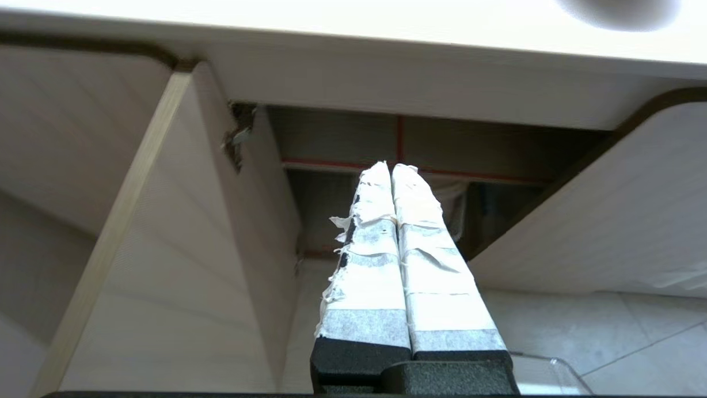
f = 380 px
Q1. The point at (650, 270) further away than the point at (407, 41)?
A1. yes

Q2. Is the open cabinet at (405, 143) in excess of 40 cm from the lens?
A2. yes

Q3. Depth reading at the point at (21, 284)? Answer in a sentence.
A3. The point at (21, 284) sits 67.5 cm from the camera.

